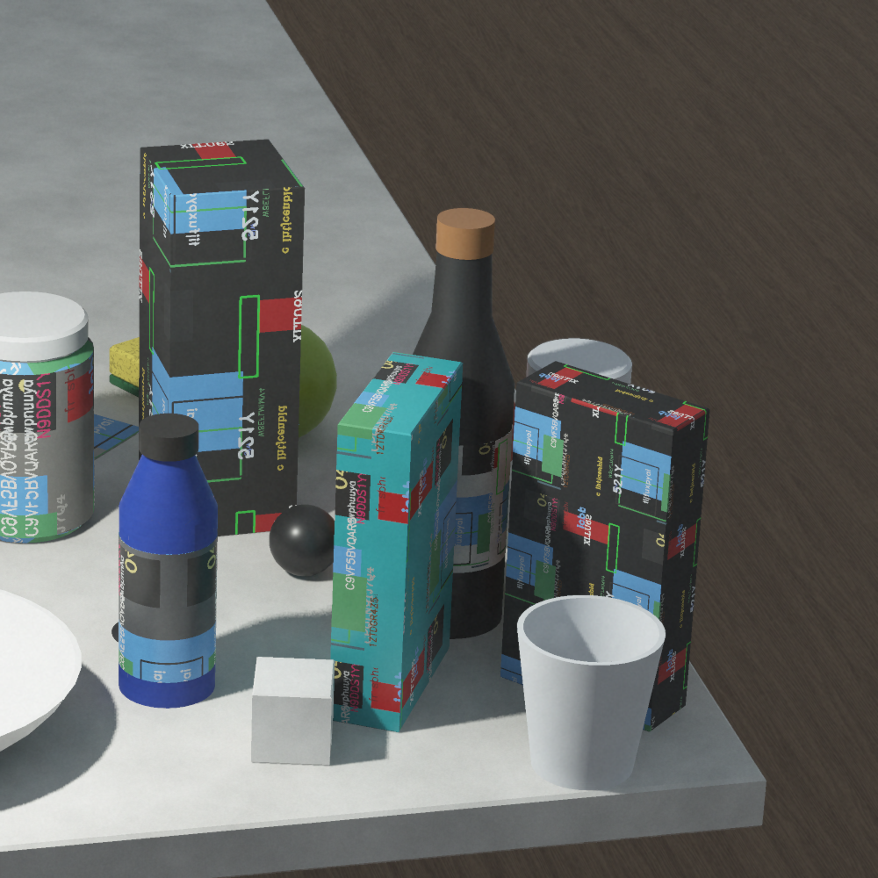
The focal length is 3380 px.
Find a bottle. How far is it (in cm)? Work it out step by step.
Location: (168, 570)
Opposite edges: (168, 413), (168, 708)
Size in pixels = 708 − 413 = 295 px
Real size ≈ 15.4 cm
Distance = focal length × real size / size in pixels = 3380 × 15.4 / 295 = 176.4 cm
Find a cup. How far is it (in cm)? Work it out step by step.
Location: (587, 687)
Opposite edges: (591, 595), (591, 789)
Size in pixels = 789 − 595 = 194 px
Real size ≈ 9.8 cm
Distance = focal length × real size / size in pixels = 3380 × 9.8 / 194 = 170.7 cm
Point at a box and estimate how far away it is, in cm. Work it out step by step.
Location: (394, 539)
Opposite edges: (384, 729), (402, 353)
Size in pixels = √((402 − 384)² + (729 − 353)²) = 376 px
Real size ≈ 19.3 cm
Distance = focal length × real size / size in pixels = 3380 × 19.3 / 376 = 173.5 cm
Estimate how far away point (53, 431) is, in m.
1.874
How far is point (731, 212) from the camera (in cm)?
453.0
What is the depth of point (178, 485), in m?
1.697
